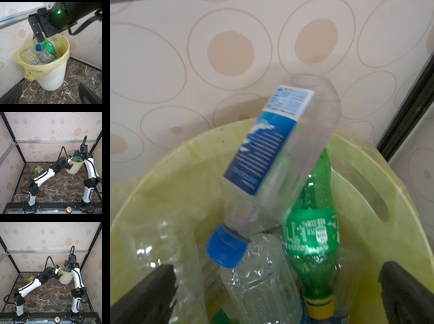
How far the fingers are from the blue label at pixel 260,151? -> around 3.7 inches
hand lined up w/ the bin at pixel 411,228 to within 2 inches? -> no
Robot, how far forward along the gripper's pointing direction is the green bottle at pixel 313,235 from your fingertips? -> around 3.4 inches
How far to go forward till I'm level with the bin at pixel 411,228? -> around 2.8 inches
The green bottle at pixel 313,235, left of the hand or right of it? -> right
